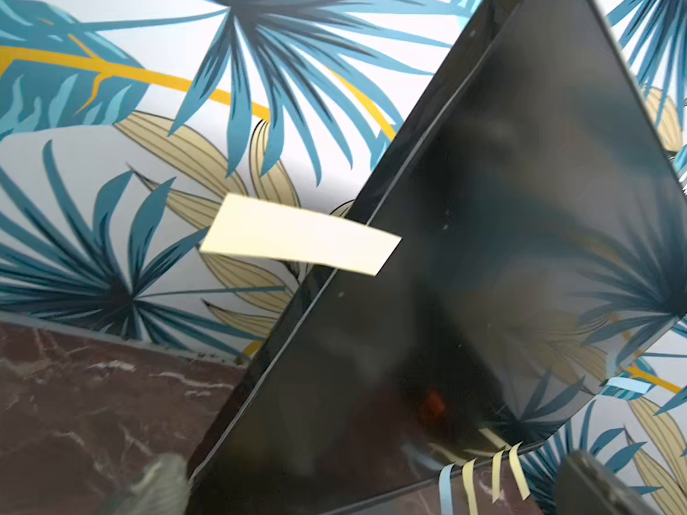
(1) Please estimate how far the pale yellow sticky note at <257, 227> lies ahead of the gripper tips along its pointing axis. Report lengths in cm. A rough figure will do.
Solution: About 4 centimetres.
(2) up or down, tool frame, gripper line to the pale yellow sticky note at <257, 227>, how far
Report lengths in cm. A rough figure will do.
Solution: 4 centimetres up.
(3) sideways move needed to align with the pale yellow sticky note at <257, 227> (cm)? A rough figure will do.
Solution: 3 centimetres to the left.
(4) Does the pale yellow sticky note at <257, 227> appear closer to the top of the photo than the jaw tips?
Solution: Yes.
